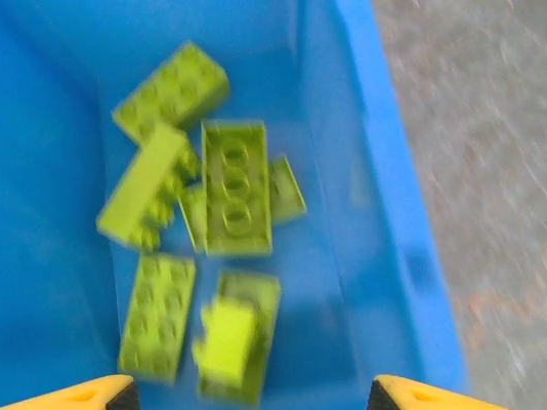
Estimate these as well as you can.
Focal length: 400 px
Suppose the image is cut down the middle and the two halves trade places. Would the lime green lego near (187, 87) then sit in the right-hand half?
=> Yes
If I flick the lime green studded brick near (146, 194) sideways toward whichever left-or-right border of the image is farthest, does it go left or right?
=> Right
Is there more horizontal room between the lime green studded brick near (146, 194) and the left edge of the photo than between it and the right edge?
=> No
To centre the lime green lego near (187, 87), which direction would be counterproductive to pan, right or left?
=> Right
